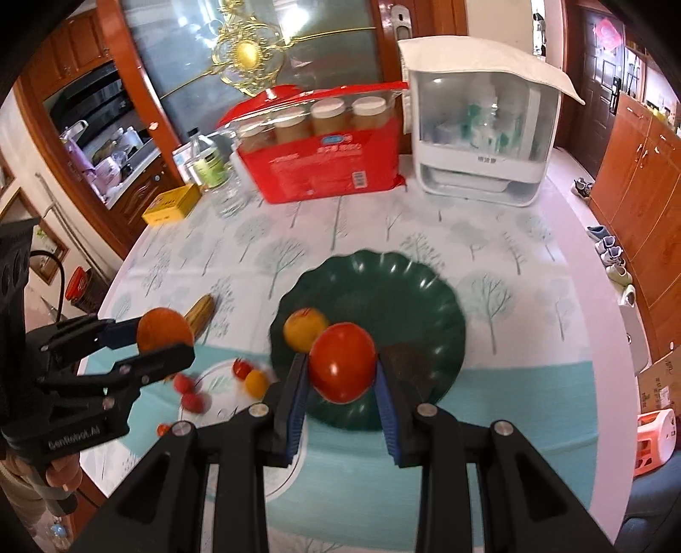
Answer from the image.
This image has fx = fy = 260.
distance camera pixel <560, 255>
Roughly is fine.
Looks like 33 centimeters.
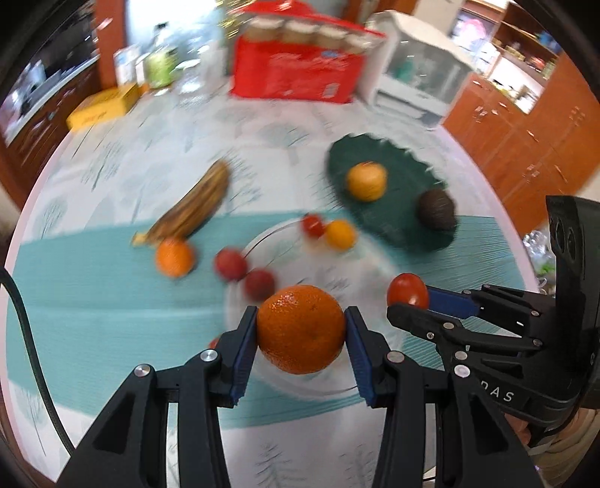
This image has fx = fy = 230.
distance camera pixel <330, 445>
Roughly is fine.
Looks like 17 centimeters.
